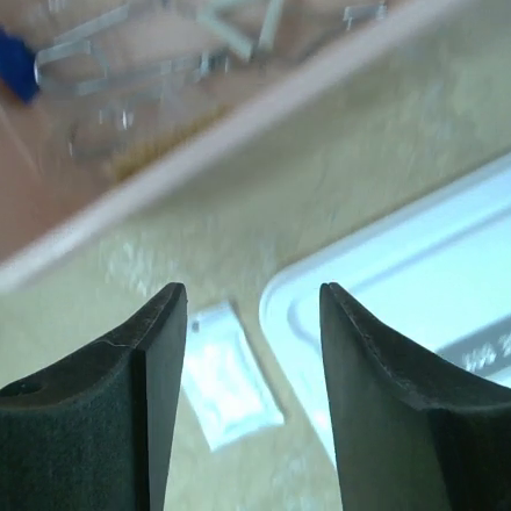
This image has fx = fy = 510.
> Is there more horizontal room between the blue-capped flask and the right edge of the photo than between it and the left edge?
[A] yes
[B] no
A
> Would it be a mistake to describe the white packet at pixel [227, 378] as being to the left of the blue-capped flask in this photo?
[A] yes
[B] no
A
